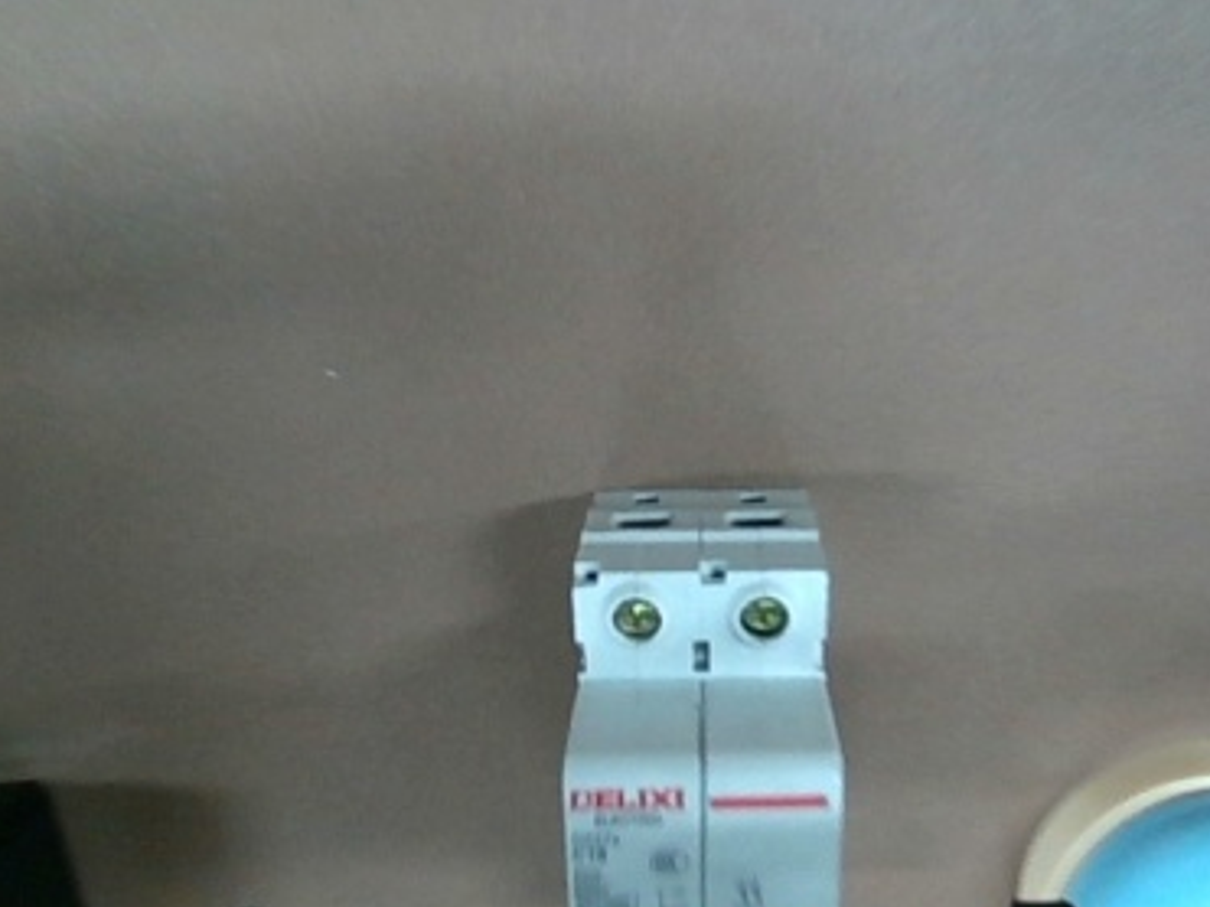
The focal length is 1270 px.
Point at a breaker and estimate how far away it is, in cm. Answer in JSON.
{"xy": [706, 791], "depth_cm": 16.9}
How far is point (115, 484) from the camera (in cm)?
21.9
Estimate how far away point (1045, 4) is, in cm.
19.3
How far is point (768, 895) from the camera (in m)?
0.173
